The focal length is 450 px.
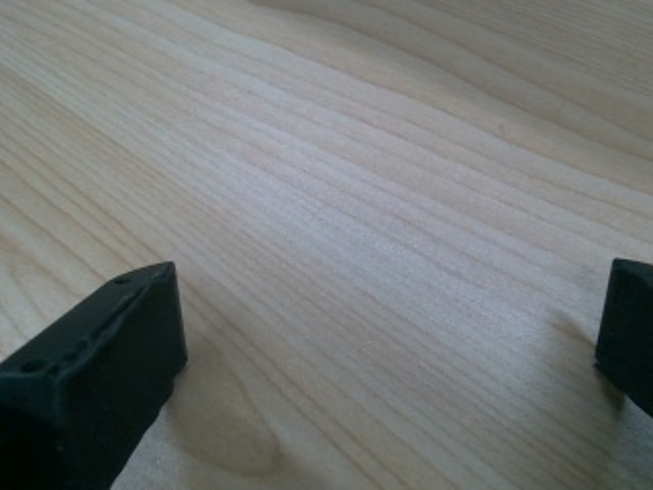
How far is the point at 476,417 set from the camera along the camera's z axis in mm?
91

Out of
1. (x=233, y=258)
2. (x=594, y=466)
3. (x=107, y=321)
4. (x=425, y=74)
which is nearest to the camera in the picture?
(x=107, y=321)

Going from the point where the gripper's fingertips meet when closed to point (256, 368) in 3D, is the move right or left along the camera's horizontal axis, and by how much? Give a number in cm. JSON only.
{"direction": "left", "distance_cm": 3.0}

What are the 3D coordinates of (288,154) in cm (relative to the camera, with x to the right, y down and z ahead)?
(-1.0, -2.5, 12.4)

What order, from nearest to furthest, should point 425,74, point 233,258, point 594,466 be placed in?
point 594,466 < point 233,258 < point 425,74

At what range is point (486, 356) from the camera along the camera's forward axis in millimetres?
96

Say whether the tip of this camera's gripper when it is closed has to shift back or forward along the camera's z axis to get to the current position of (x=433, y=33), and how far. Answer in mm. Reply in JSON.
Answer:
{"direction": "forward", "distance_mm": 32}

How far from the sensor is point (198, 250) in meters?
0.11

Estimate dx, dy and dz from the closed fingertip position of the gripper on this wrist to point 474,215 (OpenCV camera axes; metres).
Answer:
(0.023, -0.014, 0.000)

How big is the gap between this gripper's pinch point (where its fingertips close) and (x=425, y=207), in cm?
2.0

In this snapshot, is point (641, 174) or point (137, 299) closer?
point (137, 299)

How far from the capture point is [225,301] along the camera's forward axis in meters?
0.10

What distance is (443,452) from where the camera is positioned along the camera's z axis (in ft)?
0.29

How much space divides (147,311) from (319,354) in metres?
0.04

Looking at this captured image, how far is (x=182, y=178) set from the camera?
0.12 metres

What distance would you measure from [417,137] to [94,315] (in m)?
0.09

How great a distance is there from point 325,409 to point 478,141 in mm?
82

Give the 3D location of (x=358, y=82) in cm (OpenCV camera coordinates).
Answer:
(1.0, -5.0, 13.5)

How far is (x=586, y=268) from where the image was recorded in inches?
4.10

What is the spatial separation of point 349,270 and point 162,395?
0.05m

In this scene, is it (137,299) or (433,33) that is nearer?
(137,299)

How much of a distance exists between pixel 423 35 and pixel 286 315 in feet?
0.34

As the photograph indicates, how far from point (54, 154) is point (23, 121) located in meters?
0.02

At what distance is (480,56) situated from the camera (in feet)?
0.45

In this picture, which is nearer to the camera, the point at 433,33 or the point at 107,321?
the point at 107,321

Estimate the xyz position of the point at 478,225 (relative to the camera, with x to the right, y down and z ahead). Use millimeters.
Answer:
(39, -5, 111)

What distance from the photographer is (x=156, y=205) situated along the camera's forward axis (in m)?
0.12
